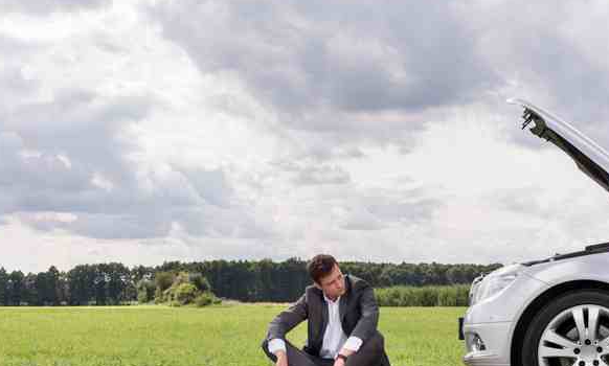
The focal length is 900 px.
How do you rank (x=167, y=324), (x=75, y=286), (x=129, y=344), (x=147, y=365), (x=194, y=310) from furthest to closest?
(x=75, y=286)
(x=194, y=310)
(x=167, y=324)
(x=129, y=344)
(x=147, y=365)

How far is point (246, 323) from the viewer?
30329 millimetres

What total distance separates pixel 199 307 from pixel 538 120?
152ft

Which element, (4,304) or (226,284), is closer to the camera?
(226,284)

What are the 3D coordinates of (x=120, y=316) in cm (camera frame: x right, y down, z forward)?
(-780, 567, 3842)

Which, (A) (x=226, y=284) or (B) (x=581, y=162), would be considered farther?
(A) (x=226, y=284)

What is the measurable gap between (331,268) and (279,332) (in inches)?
29.8

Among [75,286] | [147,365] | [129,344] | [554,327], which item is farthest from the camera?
[75,286]

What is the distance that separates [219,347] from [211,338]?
13.4ft

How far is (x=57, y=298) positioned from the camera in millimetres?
66531

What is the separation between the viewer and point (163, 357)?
15426 millimetres

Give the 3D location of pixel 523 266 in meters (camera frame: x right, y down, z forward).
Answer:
(1.80, 0.68, 7.35)

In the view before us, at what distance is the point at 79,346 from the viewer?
1939 cm

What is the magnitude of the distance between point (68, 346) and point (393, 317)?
1551 cm

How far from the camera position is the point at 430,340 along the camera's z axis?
2025cm

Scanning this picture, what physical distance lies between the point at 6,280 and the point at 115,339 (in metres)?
51.9

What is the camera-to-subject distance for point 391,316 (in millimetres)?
33335

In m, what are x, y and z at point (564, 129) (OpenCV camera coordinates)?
(2.20, -0.46, 7.56)

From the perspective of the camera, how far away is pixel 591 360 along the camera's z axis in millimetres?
6942

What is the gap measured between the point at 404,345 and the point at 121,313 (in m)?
26.8

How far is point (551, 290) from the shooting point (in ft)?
23.5

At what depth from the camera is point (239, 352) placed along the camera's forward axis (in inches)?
641

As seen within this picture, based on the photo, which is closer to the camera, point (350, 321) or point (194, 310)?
point (350, 321)
